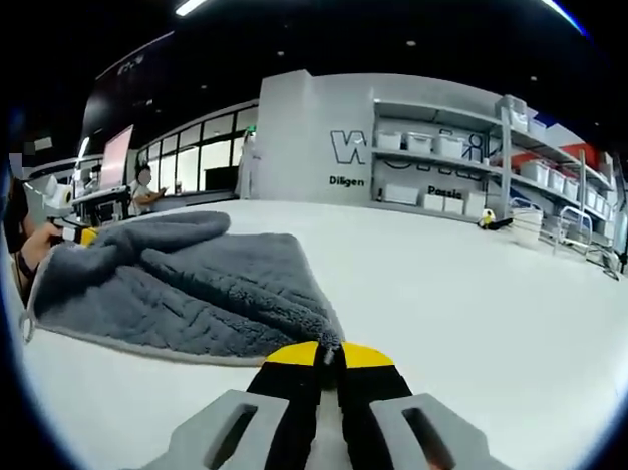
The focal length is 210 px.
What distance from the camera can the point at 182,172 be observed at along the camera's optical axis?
4300 mm

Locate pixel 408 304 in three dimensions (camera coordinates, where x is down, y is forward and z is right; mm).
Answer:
(62, 172, 86)

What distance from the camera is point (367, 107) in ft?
7.777

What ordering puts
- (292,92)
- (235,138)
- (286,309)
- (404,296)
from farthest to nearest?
1. (235,138)
2. (292,92)
3. (404,296)
4. (286,309)

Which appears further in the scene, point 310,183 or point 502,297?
point 310,183

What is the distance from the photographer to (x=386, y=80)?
7.179 ft

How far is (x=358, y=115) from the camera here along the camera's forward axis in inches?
95.78

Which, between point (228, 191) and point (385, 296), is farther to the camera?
point (228, 191)

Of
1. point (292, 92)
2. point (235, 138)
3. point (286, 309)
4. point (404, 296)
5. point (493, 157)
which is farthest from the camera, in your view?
point (235, 138)

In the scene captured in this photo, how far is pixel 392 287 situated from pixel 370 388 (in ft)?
0.518

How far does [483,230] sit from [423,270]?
61.4 centimetres

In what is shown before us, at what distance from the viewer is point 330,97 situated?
97.60 inches

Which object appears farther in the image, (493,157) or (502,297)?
(493,157)

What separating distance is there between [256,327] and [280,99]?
10.320ft

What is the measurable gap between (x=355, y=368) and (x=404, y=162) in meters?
2.680

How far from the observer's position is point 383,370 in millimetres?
73

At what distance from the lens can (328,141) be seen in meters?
2.626

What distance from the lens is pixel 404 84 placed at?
211.7 cm

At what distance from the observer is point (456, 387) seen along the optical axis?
7.5 cm

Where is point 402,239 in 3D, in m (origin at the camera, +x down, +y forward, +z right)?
(0.007, 0.418, 0.185)

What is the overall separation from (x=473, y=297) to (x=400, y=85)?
9.896 ft

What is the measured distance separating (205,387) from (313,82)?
3.330 m

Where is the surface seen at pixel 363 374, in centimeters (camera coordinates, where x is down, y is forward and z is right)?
(5.6, 7.1, 2.0)
